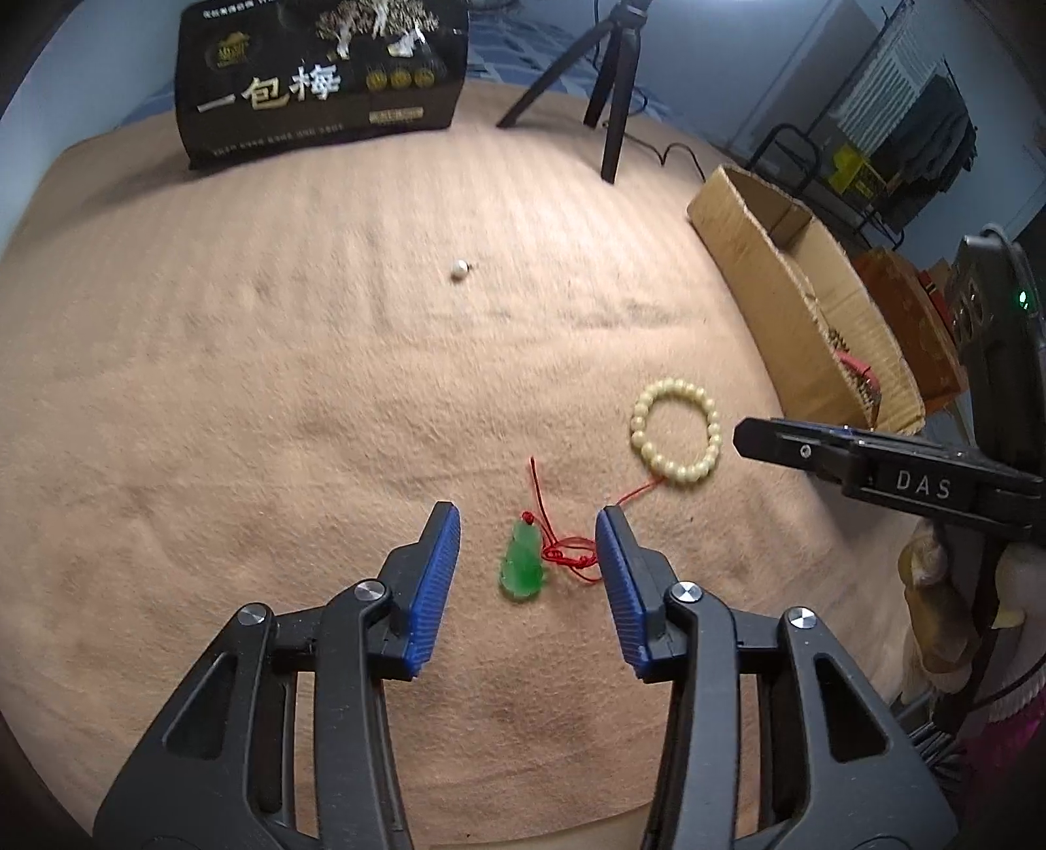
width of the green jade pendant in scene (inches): 0.7
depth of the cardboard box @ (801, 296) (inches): 8.2
